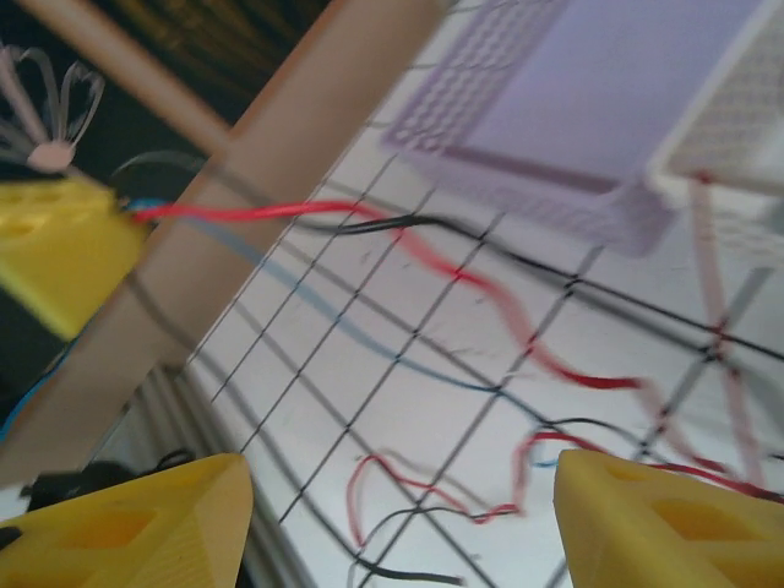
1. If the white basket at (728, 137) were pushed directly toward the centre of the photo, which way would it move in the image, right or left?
Left.
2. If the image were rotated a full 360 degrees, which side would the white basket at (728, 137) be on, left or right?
Right.
